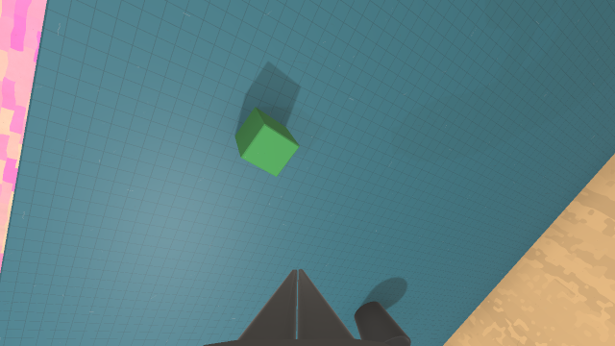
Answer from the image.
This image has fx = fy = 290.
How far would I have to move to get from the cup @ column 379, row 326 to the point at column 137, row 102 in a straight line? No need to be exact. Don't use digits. forty-eight centimetres
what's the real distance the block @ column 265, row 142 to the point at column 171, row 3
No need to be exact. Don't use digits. fourteen centimetres
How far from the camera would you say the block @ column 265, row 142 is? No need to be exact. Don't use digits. twenty-six centimetres
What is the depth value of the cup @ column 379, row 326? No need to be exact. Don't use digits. forty-nine centimetres
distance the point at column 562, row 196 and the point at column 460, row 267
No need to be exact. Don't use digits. twenty-four centimetres
